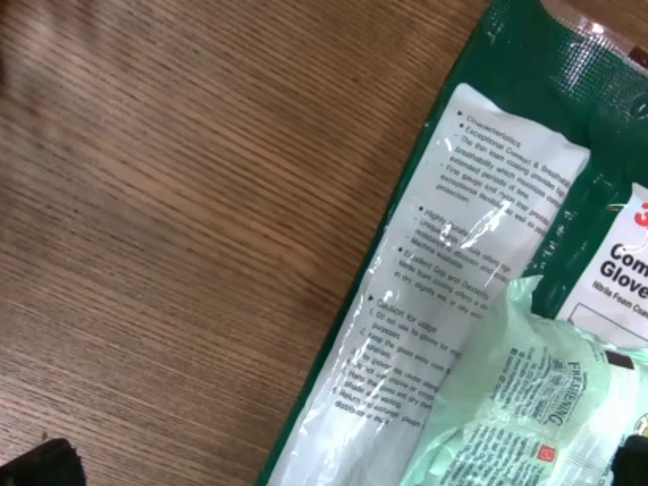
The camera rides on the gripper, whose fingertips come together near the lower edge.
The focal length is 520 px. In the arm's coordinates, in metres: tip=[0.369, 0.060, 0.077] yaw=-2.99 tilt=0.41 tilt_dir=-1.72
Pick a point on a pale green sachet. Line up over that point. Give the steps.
Pale green sachet: pixel (545, 396)
Where the gripper would land: (317, 365)
Offset right in the image ≈ 0.064 m
Offset up in the image ≈ -0.001 m
Image right, in the arm's axes = (cos(yaw), sin(yaw)) = (cos(-2.99), sin(-2.99)) = (-0.989, -0.151)
Image up, in the arm's axes = (-sin(yaw), cos(yaw)) = (0.151, -0.989)
Move = offset right · image right + offset up · image up = 0.064 · (-0.989, -0.151) + (-0.001) · (0.151, -0.989) = (-0.063, -0.009) m
Goal = tip + move = (0.369, 0.060) + (-0.063, -0.009) = (0.306, 0.051) m
Length of the move = √((-0.063)² + (-0.009)²) = 0.064 m
Lined up to begin with (within 0.02 m)? 0.064 ≥ 0.02, so no
